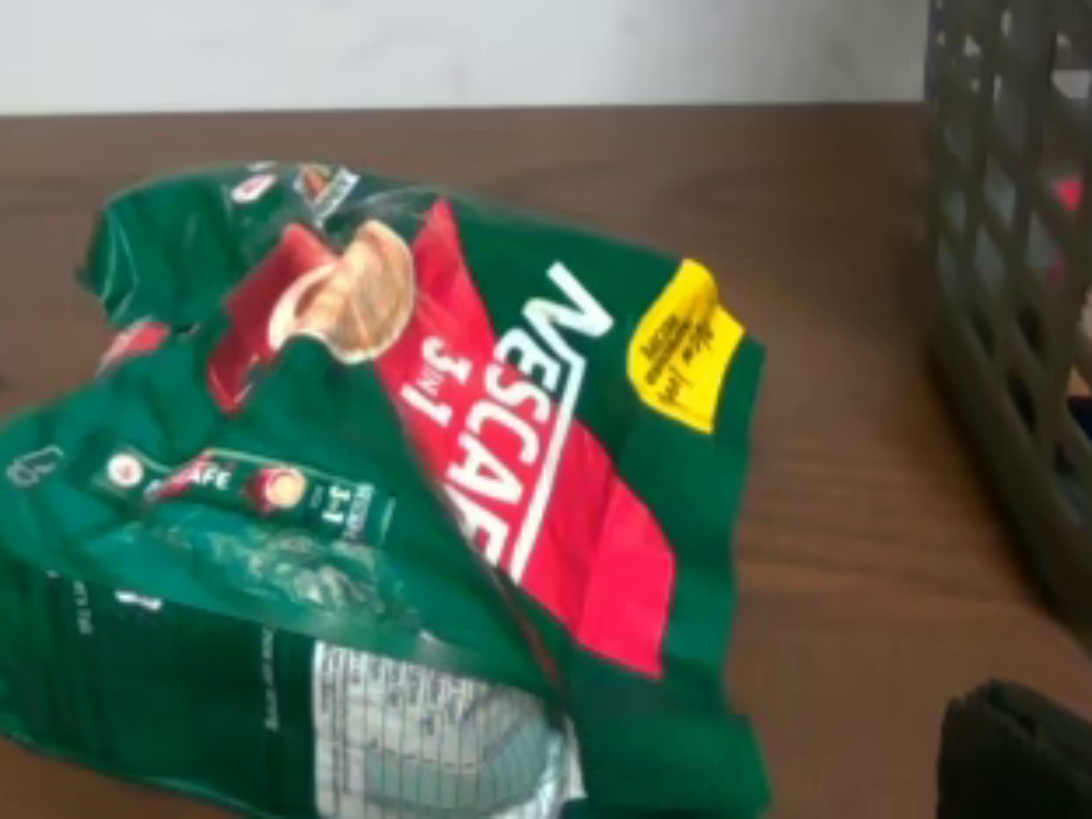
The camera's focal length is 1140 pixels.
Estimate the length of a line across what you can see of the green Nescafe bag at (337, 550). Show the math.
Real size ≈ 17.5 cm
Edge pixels: (263, 815), (437, 195)
Size in pixels = sqrt((437 - 263)^2 + (815 - 195)^2) = 644 px
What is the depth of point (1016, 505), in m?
0.322
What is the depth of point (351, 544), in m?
0.237
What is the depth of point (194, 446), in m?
0.256
